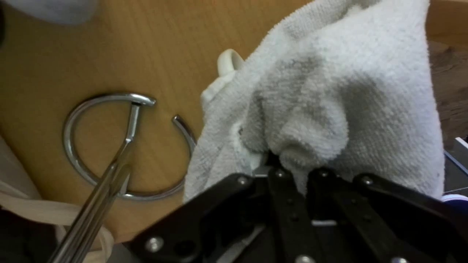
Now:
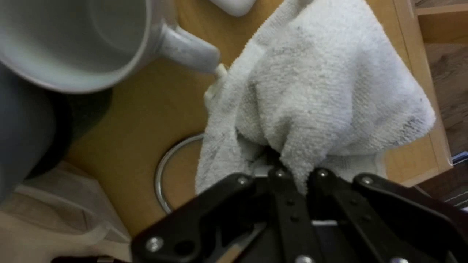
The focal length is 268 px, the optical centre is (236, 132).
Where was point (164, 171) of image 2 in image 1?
[76, 128]
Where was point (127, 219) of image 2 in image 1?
[36, 171]
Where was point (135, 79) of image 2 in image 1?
hidden
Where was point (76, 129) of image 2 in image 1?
out of view
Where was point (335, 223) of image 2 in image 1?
on the gripper
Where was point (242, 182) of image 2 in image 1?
on the gripper
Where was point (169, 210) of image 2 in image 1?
[82, 170]
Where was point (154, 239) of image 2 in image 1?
on the gripper
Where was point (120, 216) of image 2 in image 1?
[27, 167]
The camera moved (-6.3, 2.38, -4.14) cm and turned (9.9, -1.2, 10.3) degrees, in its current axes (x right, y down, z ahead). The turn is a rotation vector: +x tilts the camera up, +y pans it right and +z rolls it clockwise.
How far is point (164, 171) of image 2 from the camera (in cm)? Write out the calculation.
Match in image 1: (76, 128)
Lens distortion: small
With the camera's turn undone = (76, 128) rotated by (-9.9, 1.2, -10.3) degrees = (86, 203)
Parallax in x = 86 − 164 = -78 px
Pixels from centre = 86 − 236 = -150 px
Depth = (focal length × move right − pixels from centre × move ahead) ÷ parallax = (268 × (-6.3) − (-150) × (-4.14)) ÷ (-78) = (-1688.4 − 621) ÷ (-78) = -2309.4 ÷ (-78) = 29.6 cm
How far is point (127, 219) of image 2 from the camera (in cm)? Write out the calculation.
Match in image 1: (36, 171)
Lens distortion: small
With the camera's turn undone = (36, 171) rotated by (-9.9, 1.2, -10.3) degrees = (49, 256)
Parallax in x = 49 − 127 = -78 px
Pixels from centre = 49 − 236 = -187 px
Depth = (focal length × move right − pixels from centre × move ahead) ÷ parallax = (268 × (-6.3) − (-187) × (-4.14)) ÷ (-78) = (-1688.4 − 774.18) ÷ (-78) = -2462.58 ÷ (-78) = 31.6 cm
